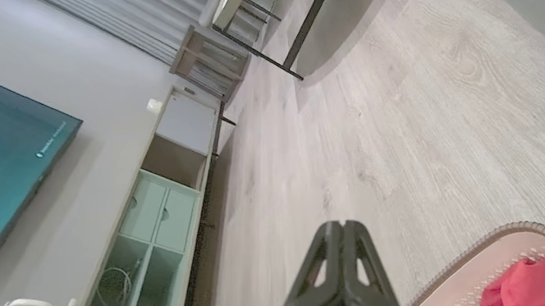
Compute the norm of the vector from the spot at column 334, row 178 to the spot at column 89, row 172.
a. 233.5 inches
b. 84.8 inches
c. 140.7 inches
b
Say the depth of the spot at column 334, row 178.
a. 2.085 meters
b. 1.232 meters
b
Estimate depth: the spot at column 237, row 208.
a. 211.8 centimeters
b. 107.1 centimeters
a
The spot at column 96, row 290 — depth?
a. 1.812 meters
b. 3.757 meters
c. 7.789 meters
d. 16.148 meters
a
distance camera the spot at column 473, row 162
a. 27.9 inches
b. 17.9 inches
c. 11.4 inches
a
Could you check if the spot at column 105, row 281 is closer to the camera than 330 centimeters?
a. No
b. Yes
b
